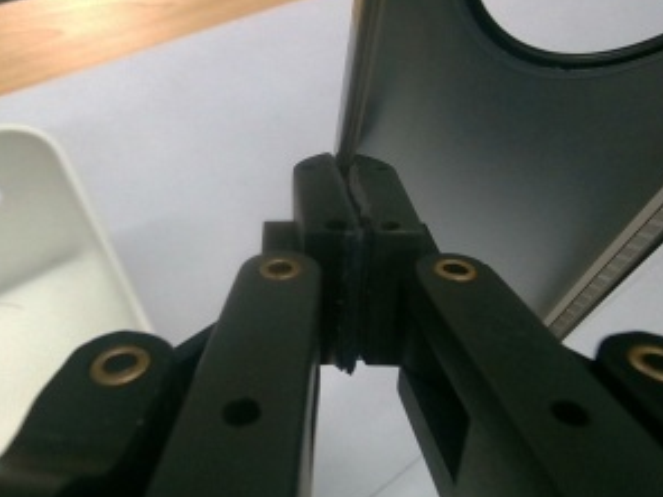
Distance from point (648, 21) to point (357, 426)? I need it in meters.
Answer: ~0.452 meters
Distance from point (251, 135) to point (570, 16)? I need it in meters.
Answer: ~0.313 meters
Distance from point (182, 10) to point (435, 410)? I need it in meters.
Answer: ~0.373 meters
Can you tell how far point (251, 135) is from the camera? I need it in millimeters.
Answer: Somewhere near 305 millimeters.
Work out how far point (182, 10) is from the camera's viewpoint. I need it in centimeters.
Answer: It's about 36.0 centimeters away.
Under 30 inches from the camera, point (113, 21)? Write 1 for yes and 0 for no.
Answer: 1
